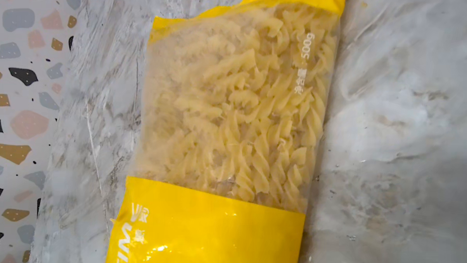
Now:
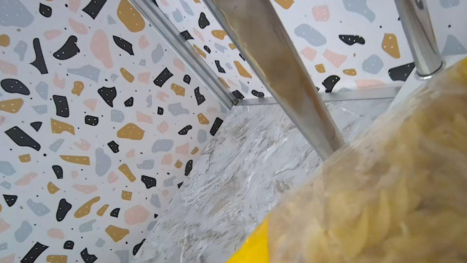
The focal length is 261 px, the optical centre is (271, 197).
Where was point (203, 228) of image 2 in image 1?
[100, 78]
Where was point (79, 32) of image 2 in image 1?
out of view
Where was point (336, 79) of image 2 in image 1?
out of view
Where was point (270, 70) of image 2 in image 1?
out of view
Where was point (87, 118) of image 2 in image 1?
out of view
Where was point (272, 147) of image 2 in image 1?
out of view
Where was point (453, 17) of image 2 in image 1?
out of view
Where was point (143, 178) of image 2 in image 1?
[13, 71]
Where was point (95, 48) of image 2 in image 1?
out of view
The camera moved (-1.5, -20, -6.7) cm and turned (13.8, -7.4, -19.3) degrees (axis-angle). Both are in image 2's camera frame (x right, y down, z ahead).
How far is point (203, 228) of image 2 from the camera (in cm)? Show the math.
Match in image 1: (100, 78)
Lens distortion: small, but non-square pixels can throw off triangulation
Depth by eye ~ 54.4 cm
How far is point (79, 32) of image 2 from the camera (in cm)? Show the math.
Match in image 1: out of view, so can't triangulate
Depth by eye ~ 57.5 cm
